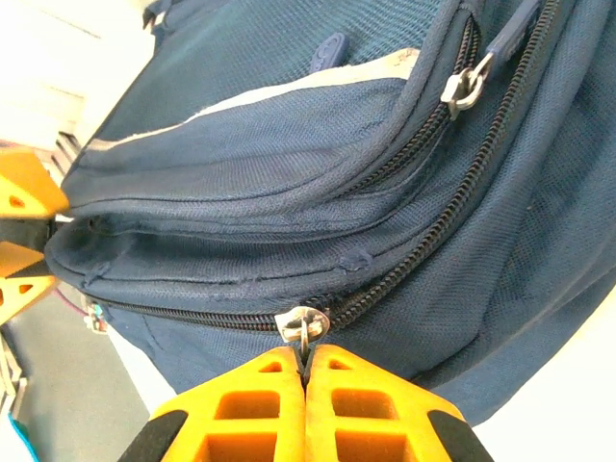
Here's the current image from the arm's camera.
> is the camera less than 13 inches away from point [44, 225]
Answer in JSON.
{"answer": true}
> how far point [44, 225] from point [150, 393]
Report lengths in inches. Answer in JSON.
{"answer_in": 11.9}
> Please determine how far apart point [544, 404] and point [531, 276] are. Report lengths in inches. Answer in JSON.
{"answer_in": 3.2}
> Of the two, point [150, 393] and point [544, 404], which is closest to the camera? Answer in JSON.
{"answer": "point [544, 404]"}
